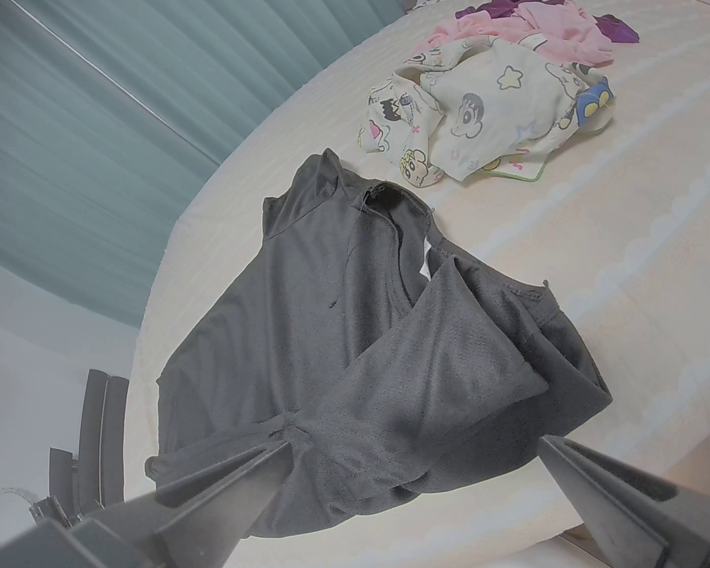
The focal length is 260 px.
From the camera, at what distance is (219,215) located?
2.237 feet

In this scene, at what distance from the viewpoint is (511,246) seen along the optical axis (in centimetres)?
16.7

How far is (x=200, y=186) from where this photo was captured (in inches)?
60.20

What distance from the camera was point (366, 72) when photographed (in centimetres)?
59.1

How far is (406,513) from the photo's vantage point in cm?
12.6

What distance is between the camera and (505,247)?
0.170 meters

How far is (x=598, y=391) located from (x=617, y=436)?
1.35 inches

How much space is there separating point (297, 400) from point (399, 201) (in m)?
0.202

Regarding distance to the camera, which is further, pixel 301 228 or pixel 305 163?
pixel 305 163

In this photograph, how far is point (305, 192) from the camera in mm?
380

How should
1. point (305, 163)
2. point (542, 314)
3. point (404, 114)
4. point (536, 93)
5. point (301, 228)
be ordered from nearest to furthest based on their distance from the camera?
point (542, 314) < point (536, 93) < point (404, 114) < point (301, 228) < point (305, 163)

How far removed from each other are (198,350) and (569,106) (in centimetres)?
53.6

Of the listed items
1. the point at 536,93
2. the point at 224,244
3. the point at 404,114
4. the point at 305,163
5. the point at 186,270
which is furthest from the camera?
the point at 186,270

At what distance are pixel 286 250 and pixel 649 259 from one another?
357mm

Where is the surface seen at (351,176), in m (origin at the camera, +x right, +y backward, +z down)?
(-0.006, -0.299, -0.123)

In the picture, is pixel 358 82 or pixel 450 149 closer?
pixel 450 149

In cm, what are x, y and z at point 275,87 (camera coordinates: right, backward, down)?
(-46.0, -126.0, -105.0)

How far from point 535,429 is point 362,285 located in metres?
0.164

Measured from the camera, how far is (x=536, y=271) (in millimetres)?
147

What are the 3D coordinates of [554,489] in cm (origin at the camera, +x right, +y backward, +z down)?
(10.1, -8.8, 10.8)

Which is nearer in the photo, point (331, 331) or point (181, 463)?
point (331, 331)

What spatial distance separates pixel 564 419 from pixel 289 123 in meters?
0.897

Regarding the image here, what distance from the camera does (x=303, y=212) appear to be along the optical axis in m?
0.356
